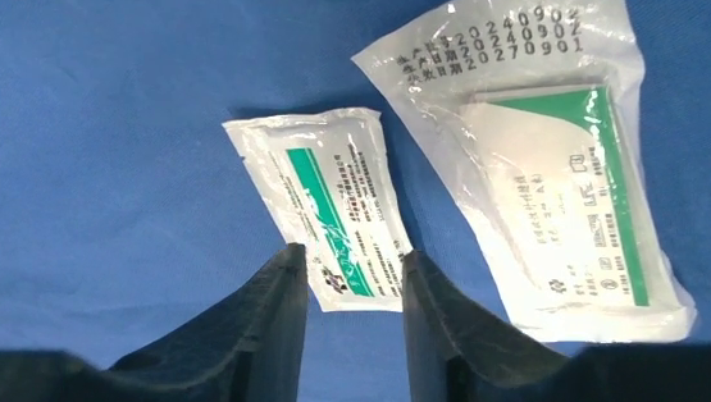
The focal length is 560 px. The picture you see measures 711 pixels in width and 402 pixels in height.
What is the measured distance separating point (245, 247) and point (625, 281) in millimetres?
127

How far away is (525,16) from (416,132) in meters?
0.041

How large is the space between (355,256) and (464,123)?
6.8 centimetres

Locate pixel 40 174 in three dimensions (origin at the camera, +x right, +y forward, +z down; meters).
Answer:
(-0.113, 0.200, -0.010)

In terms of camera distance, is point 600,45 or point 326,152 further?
point 326,152

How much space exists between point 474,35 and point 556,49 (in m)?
0.018

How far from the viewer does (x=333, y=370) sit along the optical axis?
10.16 inches

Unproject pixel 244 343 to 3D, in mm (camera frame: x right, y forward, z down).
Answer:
(-17, 83, 21)

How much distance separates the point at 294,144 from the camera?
15.8 centimetres

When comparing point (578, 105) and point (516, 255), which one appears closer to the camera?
point (578, 105)

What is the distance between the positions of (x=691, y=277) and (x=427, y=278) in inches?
3.92

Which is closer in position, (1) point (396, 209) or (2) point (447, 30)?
(2) point (447, 30)

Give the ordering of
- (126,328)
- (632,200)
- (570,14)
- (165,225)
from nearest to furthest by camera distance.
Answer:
(570,14)
(632,200)
(165,225)
(126,328)

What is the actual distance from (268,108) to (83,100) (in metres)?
0.060

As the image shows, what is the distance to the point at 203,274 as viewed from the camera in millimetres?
224

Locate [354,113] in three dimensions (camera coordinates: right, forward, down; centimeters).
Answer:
(0.0, 14.6, -2.3)

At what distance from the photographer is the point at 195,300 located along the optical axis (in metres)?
0.240

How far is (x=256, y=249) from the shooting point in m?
0.204

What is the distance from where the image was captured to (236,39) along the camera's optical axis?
0.140m

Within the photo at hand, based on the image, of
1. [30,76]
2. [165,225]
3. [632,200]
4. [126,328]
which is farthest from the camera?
[126,328]

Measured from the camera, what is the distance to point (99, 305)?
0.263 meters

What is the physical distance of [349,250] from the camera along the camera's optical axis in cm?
18.6

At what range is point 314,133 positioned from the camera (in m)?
0.153
